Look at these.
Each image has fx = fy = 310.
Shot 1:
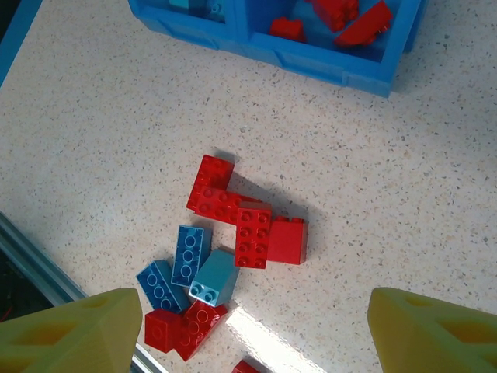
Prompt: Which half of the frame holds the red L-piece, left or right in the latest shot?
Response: right

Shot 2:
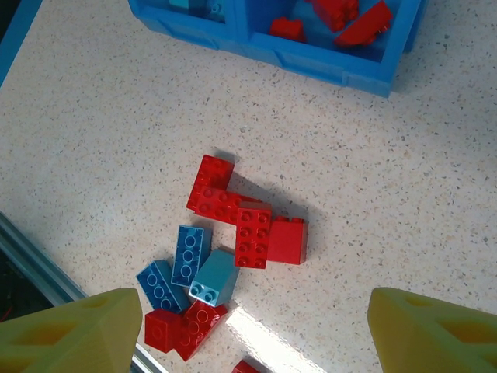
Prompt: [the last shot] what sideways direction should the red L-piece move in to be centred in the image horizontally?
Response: left

